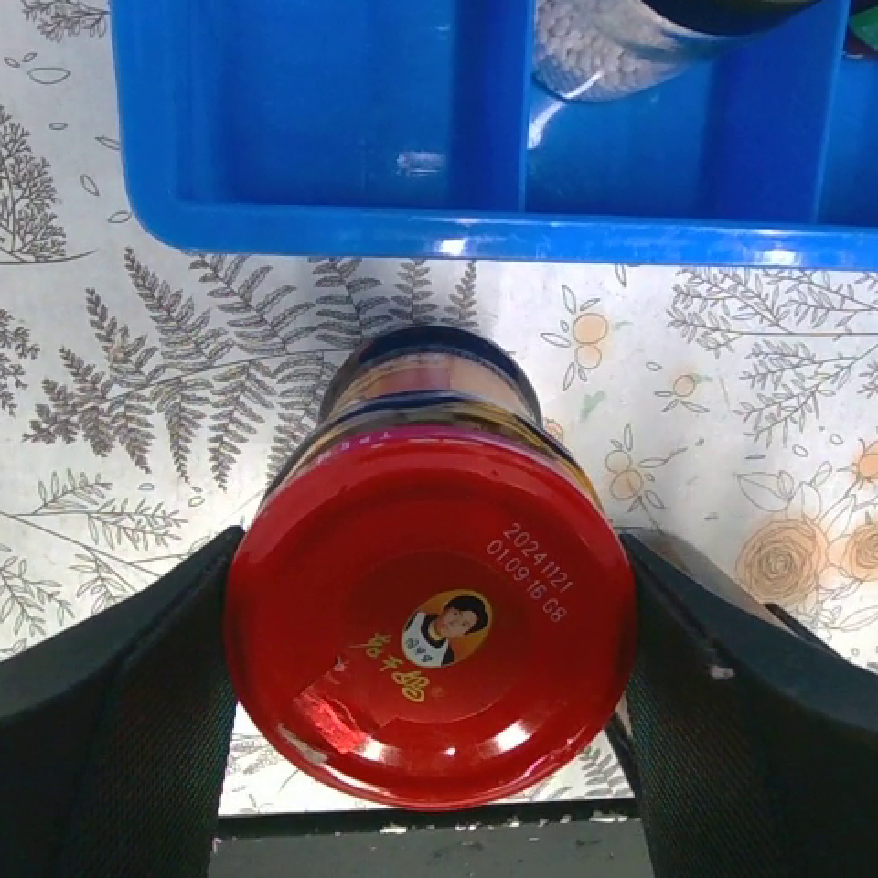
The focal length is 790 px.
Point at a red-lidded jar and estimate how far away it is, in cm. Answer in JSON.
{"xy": [430, 599], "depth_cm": 12.2}
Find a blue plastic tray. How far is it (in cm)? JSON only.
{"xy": [344, 127], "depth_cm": 24.3}
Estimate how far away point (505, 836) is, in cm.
32.8
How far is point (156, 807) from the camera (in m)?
0.092
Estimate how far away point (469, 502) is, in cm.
11.8
